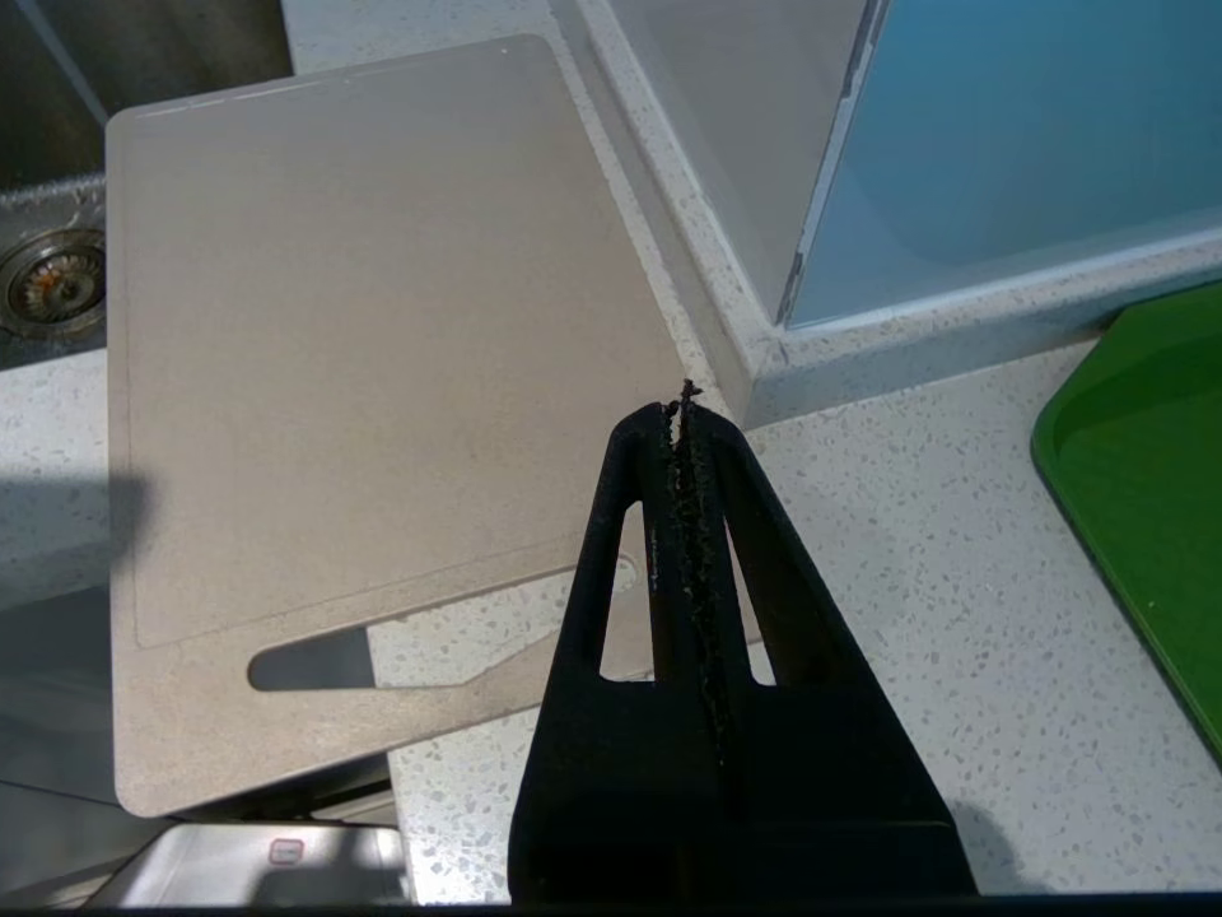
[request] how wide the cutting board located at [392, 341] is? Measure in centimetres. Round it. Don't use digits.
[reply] Twenty-five centimetres.
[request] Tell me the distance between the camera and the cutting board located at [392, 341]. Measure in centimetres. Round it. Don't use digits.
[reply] Thirty-seven centimetres.
